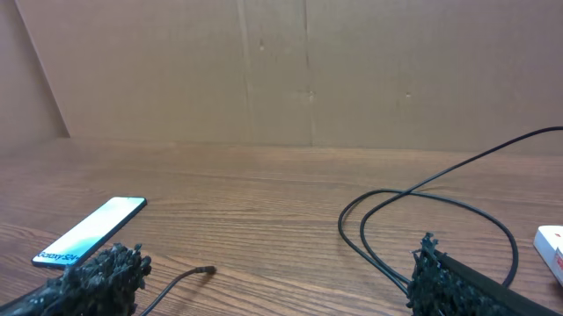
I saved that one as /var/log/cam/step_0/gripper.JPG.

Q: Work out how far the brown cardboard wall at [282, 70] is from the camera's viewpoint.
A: 61.7 centimetres.
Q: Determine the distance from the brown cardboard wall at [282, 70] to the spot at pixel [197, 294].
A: 46.4 centimetres.
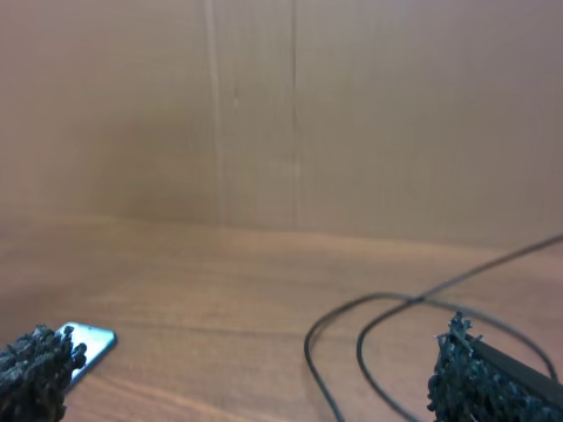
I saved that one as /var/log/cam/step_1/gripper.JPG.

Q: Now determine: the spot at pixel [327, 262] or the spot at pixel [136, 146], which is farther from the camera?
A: The spot at pixel [136, 146].
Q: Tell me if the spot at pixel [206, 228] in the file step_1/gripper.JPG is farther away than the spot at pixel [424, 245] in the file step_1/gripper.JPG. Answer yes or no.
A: Yes.
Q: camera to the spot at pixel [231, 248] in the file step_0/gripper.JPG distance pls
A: 38.0 centimetres.
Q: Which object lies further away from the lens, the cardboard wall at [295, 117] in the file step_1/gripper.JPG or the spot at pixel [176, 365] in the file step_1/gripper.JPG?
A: The cardboard wall at [295, 117] in the file step_1/gripper.JPG.
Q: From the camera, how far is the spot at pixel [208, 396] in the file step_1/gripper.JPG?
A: 34.4 centimetres.
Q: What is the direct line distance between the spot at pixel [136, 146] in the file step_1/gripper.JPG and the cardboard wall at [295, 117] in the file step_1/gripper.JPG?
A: 32.0 centimetres.
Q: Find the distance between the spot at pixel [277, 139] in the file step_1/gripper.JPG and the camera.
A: 63.8 centimetres.
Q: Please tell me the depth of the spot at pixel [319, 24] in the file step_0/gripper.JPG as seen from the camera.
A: 55.6 centimetres.
